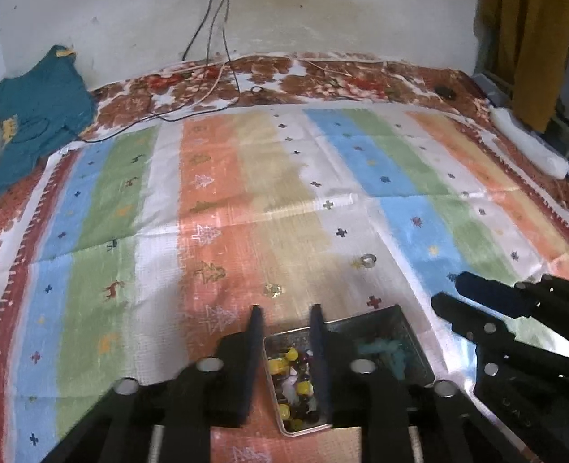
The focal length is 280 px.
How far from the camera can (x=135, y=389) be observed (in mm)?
62

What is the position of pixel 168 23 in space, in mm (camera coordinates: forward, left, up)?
(708, 408, 745)

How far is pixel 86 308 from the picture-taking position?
0.286m

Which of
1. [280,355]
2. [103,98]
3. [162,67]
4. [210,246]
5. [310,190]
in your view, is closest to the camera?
[280,355]

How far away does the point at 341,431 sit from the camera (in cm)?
21.2

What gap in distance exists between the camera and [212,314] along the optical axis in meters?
0.298

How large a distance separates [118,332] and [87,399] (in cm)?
9.5

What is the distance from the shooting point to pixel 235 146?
1.801 feet

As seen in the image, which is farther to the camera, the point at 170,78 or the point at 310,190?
the point at 170,78

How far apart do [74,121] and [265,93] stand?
1.993 feet

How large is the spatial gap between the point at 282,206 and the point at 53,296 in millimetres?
385

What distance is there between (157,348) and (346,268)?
25.4 centimetres

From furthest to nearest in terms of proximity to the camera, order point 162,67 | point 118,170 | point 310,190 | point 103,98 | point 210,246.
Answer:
point 162,67
point 103,98
point 118,170
point 310,190
point 210,246

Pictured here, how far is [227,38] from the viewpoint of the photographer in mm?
811

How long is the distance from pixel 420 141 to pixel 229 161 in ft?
1.592

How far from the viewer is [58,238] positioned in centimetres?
36.6

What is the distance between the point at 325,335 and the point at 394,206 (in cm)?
38.8

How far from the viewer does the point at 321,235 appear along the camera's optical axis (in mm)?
393

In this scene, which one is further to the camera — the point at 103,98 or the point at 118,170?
the point at 103,98

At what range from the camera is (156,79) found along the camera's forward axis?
0.794 m

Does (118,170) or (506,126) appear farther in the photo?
(506,126)

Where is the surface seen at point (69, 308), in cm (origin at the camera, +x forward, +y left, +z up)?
(28.3, 29.8, -10.1)

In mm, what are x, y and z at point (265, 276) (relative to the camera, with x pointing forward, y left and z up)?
(345, 24, -57)
